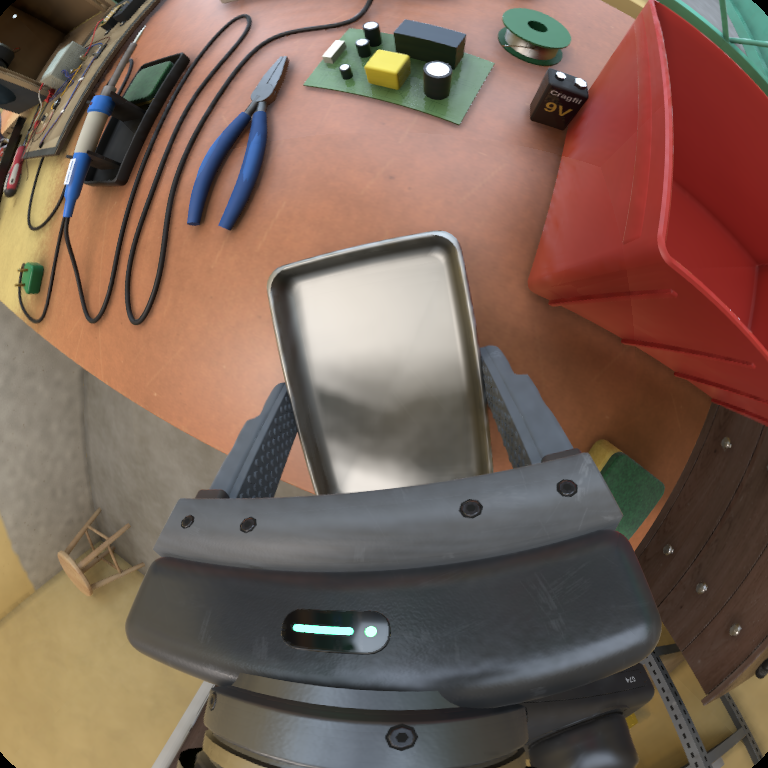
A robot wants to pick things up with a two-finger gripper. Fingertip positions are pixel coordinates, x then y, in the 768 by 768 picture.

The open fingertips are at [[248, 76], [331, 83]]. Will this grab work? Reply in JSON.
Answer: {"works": false, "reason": "off_balance"}

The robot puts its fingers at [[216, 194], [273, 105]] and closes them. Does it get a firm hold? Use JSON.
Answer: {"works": false, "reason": "too_narrow"}

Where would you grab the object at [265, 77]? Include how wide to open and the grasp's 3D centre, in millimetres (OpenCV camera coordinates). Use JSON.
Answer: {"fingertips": [[206, 144], [289, 154]], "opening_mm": 80, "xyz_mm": [-100, -169, 170]}

